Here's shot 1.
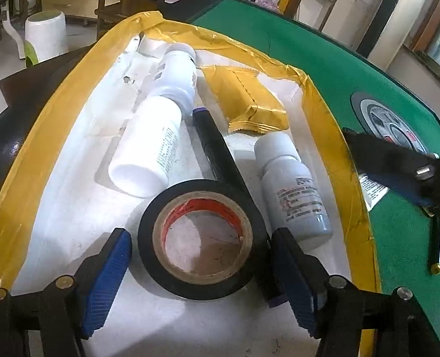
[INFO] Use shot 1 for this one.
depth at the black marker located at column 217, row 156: 16.1 centimetres
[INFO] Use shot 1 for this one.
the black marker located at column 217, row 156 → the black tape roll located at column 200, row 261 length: 6.8 centimetres
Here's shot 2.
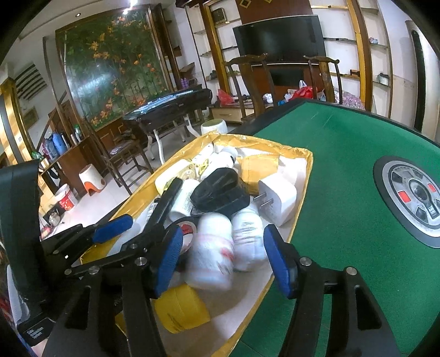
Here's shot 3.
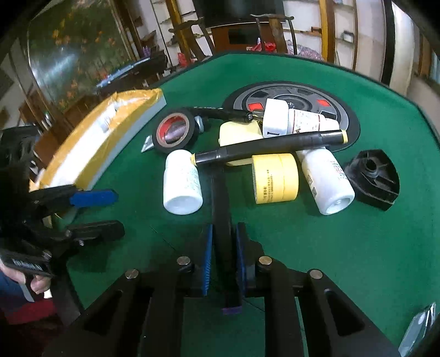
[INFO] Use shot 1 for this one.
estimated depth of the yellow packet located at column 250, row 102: 17.2 centimetres
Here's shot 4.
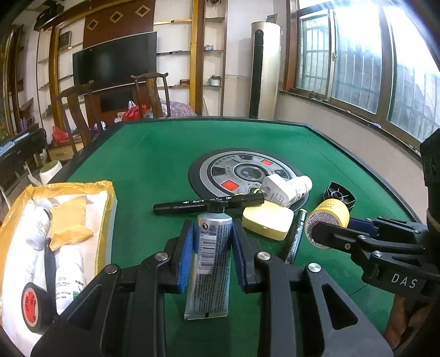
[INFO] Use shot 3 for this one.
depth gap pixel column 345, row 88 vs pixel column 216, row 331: 17.0 centimetres
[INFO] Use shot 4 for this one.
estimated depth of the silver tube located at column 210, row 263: 10.5 centimetres
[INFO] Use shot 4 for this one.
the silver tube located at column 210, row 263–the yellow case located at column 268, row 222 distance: 10.5 centimetres
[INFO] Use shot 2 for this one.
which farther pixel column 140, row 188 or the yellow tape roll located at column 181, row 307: pixel column 140, row 188
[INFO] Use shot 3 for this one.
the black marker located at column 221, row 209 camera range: 12.3 centimetres
